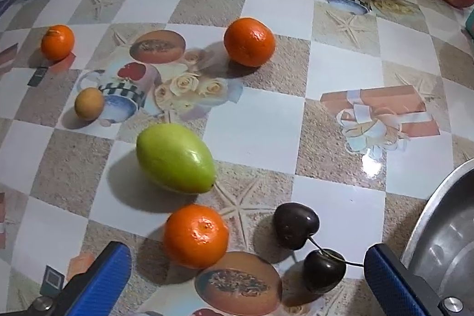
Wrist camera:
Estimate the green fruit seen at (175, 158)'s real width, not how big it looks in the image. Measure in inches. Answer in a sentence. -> To grasp the green fruit seen at (175, 158), the gripper must open about 1.4 in.
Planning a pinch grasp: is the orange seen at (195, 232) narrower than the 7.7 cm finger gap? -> yep
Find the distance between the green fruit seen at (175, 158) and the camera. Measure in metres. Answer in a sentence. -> The green fruit seen at (175, 158) has a depth from the camera of 0.153 m.
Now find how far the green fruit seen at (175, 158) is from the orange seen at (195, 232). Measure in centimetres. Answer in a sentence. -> The straight-line distance between the orange seen at (195, 232) and the green fruit seen at (175, 158) is 4.2 cm.
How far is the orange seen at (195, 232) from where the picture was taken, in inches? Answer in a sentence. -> The orange seen at (195, 232) has a depth from the camera of 5.6 in.
